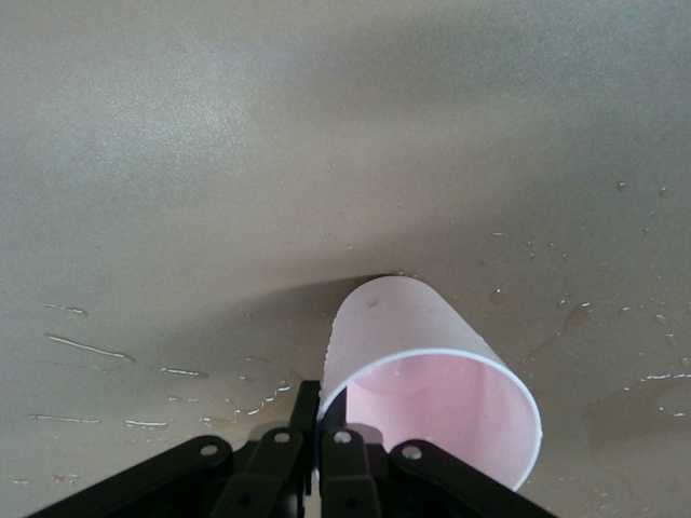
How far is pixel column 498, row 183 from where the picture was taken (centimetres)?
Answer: ~18.9 cm
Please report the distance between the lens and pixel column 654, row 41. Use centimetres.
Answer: ~16.9 cm
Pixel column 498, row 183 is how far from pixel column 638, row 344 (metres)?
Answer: ~0.124 m
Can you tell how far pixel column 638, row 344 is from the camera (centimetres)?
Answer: ~22.3 cm
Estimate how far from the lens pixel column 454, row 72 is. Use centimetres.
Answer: ~17.1 cm
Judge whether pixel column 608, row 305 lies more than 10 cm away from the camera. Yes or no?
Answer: Yes
